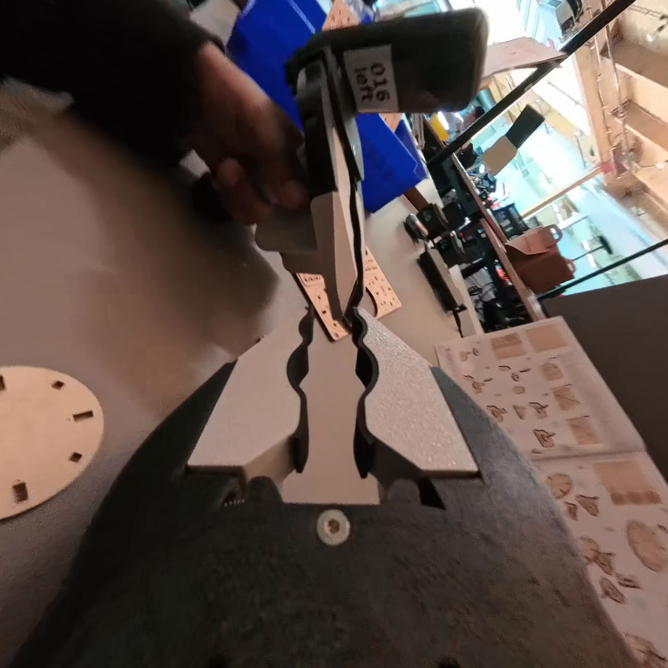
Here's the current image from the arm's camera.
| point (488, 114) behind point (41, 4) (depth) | 115.8 centimetres |
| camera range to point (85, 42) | 16.0 centimetres |
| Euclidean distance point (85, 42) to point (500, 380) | 47.8 centimetres |
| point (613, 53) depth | 450.9 centimetres |
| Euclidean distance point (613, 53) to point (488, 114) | 606.3 centimetres |
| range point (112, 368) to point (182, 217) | 12.1 centimetres |
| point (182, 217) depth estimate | 20.0 centimetres |
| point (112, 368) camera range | 13.3 centimetres |
